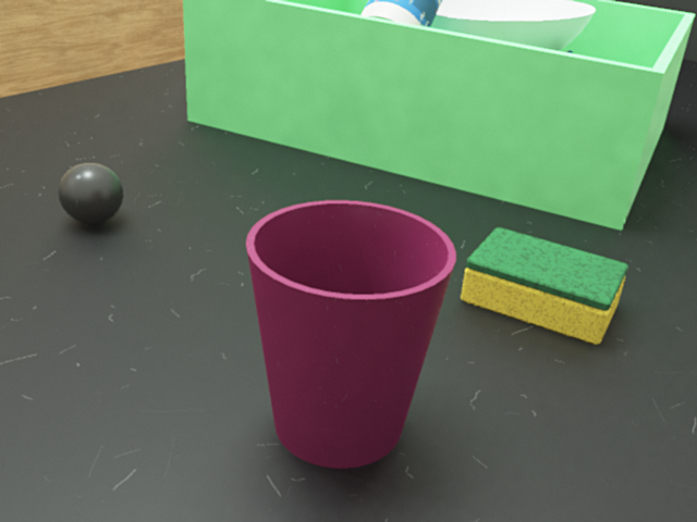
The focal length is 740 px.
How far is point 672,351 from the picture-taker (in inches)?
16.28

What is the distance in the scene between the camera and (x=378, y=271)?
1.128 feet

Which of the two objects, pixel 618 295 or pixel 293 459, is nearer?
pixel 293 459

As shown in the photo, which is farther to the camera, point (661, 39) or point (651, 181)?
point (661, 39)

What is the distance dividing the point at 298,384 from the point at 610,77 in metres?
0.345

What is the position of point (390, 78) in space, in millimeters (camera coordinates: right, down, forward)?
(33, -145, 589)

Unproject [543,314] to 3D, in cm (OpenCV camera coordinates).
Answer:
(11.2, 3.1, 42.1)

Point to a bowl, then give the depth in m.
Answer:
[516,29], 0.626 m

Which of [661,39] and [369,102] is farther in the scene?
[661,39]

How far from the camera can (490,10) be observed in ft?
2.513

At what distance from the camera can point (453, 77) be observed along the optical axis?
56.4cm

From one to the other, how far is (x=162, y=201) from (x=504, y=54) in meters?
0.271

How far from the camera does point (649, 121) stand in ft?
1.677

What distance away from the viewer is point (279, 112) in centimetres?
65.0

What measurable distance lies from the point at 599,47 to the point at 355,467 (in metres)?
0.617

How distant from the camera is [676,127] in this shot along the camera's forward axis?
795mm

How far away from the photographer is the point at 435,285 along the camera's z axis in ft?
0.910

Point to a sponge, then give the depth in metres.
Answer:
(545, 284), 0.414 metres

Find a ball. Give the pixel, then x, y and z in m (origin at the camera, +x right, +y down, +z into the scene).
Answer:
[90, 193], at (-0.163, -0.043, 0.481)

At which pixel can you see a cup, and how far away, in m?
(342,339), 0.276 m

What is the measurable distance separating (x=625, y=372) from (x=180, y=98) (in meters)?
0.532
